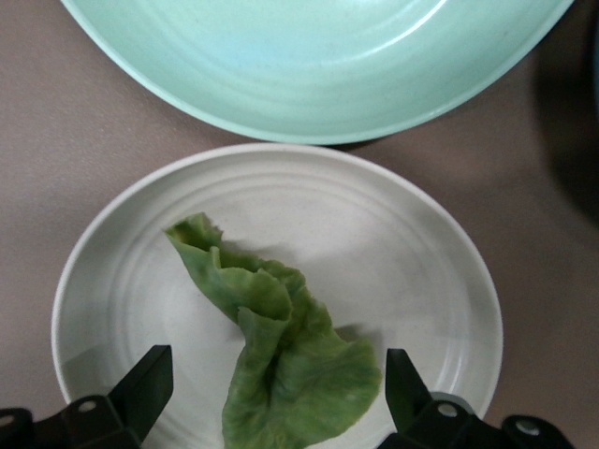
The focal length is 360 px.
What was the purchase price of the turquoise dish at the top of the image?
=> The photo cannot show that.
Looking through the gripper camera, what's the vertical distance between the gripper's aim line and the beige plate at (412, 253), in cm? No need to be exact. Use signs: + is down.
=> -5
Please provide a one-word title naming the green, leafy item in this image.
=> Lettuce
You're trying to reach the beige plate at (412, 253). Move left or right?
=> right
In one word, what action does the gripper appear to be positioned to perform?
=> Grasping
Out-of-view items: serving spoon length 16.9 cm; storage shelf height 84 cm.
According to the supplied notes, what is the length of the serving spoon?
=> The serving spoon is 16.9 cm long.
